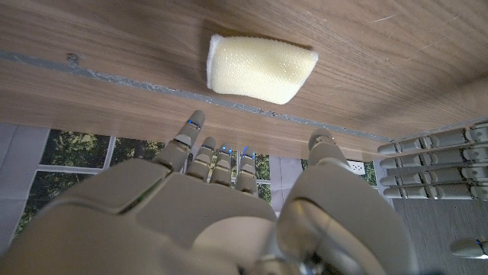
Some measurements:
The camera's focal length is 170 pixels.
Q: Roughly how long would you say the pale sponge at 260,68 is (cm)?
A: Approximately 10.5 centimetres.
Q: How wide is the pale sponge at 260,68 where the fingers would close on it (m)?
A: Something like 0.064 metres.
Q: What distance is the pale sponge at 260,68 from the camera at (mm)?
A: Approximately 171 millimetres.
